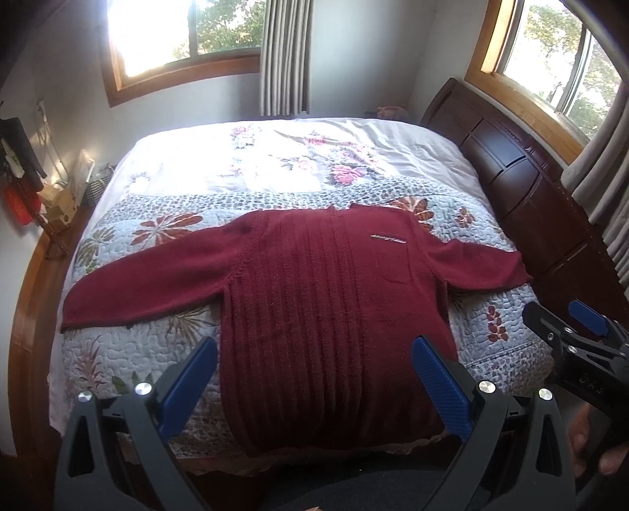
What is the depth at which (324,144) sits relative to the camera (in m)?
1.067

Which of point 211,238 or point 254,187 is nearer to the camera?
point 211,238

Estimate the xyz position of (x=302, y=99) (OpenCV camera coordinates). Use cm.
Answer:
(-9.7, -130.5, 154.2)

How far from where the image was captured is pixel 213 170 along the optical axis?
95.2 centimetres

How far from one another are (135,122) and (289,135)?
1576mm

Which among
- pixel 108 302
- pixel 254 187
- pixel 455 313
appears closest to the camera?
pixel 108 302

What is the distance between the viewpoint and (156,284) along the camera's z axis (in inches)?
15.50

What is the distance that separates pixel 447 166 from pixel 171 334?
1247 millimetres

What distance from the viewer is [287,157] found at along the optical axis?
1.017 m

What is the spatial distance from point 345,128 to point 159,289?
1.193m

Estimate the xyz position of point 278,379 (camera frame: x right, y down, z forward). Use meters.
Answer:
(-0.055, 0.171, 0.341)

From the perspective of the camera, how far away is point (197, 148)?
3.396 ft

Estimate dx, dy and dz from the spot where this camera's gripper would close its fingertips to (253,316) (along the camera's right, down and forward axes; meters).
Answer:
(-0.099, 0.044, 0.249)

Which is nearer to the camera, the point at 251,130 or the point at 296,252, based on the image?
the point at 296,252

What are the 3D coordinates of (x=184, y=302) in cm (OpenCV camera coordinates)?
(-23.5, 6.3, 38.9)

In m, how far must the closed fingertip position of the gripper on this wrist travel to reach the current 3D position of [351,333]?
0.265

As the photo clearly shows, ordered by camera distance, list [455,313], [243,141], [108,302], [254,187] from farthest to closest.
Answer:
[243,141] → [254,187] → [455,313] → [108,302]

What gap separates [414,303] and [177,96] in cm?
214.7

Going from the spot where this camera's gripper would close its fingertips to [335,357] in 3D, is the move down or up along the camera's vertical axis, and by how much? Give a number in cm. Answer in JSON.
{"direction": "down", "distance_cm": 10.6}

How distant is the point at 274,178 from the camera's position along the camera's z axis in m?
0.922

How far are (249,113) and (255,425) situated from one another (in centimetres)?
206.1

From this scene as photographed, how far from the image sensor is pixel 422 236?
0.556 meters

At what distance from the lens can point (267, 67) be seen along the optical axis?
49.16 inches

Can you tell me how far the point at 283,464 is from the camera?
56.4 centimetres

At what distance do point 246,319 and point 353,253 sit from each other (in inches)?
8.95

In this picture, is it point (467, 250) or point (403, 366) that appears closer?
point (403, 366)

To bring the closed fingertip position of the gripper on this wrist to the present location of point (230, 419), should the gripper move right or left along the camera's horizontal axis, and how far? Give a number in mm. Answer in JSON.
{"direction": "left", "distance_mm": 137}
